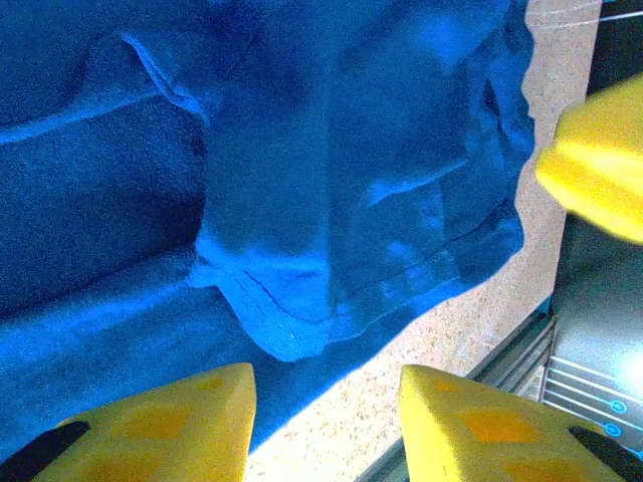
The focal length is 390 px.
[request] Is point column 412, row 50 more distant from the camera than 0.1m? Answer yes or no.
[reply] Yes.
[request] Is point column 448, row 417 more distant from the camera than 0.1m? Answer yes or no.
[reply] No.
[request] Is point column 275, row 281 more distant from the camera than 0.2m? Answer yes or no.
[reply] No.
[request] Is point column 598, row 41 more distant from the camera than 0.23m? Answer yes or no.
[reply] Yes.
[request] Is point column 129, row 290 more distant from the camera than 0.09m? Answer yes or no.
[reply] Yes.
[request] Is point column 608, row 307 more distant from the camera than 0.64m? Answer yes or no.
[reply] No.
